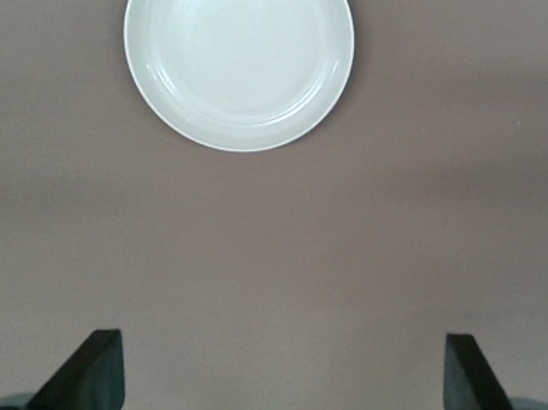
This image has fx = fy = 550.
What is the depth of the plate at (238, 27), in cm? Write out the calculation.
Actual span ≈ 19.8 cm
Edge pixels: (125, 36), (353, 36)
Apparent span = 353 - 125 = 228 px
Distance = focal length × actual span / apparent span = 550 × 19.8 / 228 = 47.8 cm
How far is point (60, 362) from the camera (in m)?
0.611
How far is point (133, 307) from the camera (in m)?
0.590
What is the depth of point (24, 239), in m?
0.560
